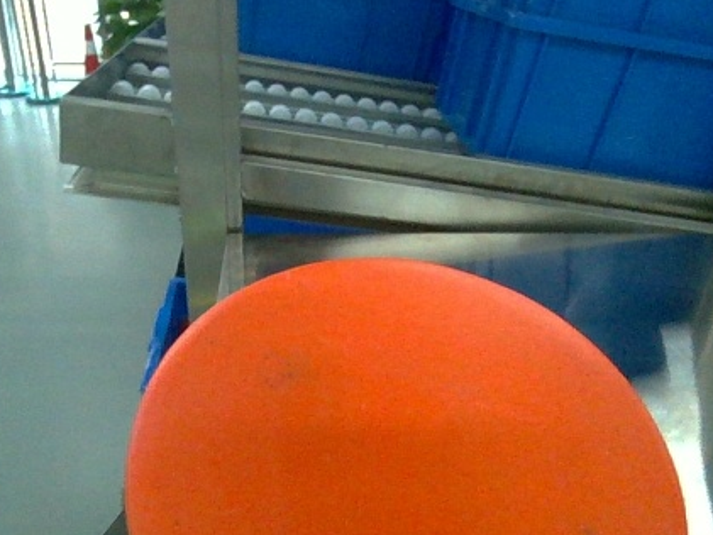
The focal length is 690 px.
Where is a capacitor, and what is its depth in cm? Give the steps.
Location: (409, 491)
Endpoints: (126, 493), (681, 493)
Apparent span = 681 − 126 = 555 px
Actual span ≈ 5.3 cm
Depth = focal length × actual span / apparent span = 690 × 5.3 / 555 = 6.6 cm
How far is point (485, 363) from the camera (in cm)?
6.6
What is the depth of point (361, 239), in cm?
72.2
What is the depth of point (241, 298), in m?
0.07
